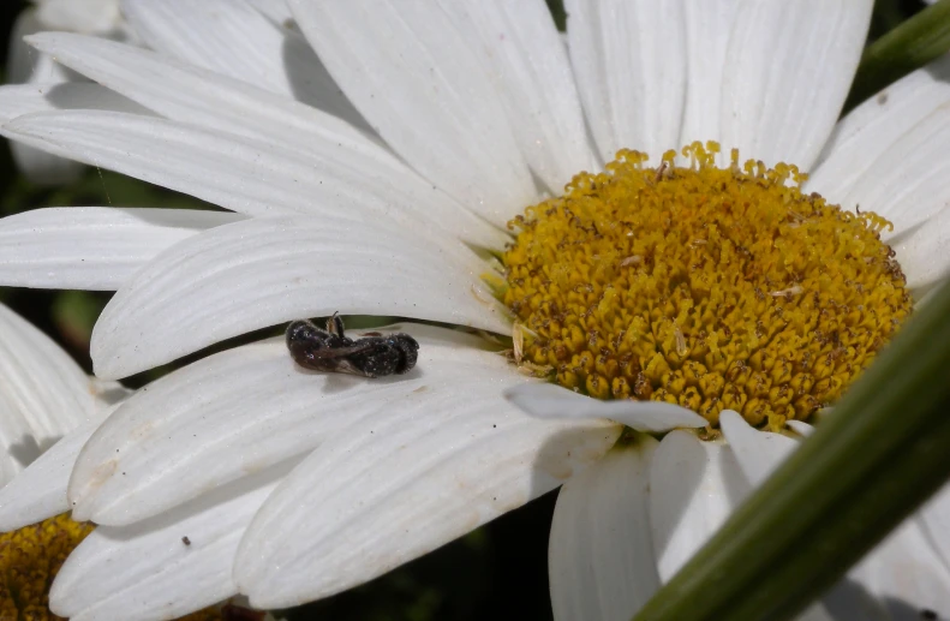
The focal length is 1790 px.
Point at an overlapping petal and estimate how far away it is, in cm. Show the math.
Location: (239, 423)
Opposite edges: (73, 477), (477, 340)
Size in the image = sqrt((477 - 73)**2 + (477 - 340)**2) = 427 px
Physical size ~ 1.9 cm
Distance from the camera = focal length * physical size / size in the image = 1790 * 1.9 / 427 = 8.0 cm
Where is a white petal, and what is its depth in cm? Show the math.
Location: (264, 125)
Opposite edges: (37, 35), (502, 237)
Size in the image = sqrt((502 - 37)**2 + (237 - 35)**2) = 507 px
Physical size ~ 2.7 cm
Distance from the camera = focal length * physical size / size in the image = 1790 * 2.7 / 507 = 9.5 cm
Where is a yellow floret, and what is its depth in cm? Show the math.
Location: (701, 287)
Opposite edges: (507, 266), (910, 305)
Size in the image = sqrt((910 - 507)**2 + (305 - 266)**2) = 405 px
Physical size ~ 2.1 cm
Distance from the camera = focal length * physical size / size in the image = 1790 * 2.1 / 405 = 9.3 cm
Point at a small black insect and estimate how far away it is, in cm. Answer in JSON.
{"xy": [350, 350], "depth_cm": 8.1}
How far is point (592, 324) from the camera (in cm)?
9.2
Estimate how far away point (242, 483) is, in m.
0.08
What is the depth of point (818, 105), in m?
0.11
